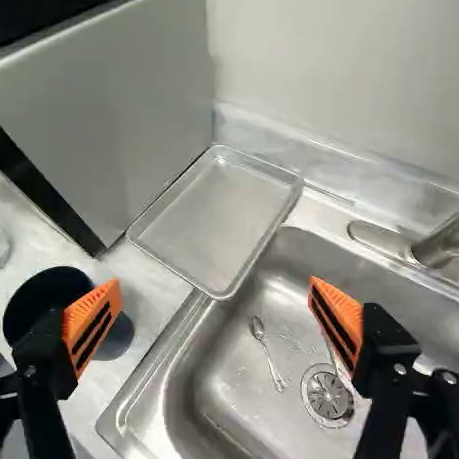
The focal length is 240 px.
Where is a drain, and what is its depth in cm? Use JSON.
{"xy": [327, 394], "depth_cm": 50.0}
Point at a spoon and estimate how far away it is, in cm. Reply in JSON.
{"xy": [267, 353], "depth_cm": 53.8}
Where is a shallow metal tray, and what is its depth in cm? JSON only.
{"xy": [218, 220], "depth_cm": 48.5}
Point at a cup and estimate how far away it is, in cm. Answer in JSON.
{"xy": [46, 290], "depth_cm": 27.3}
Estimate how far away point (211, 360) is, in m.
0.52
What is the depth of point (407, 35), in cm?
30.8
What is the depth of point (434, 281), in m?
0.40
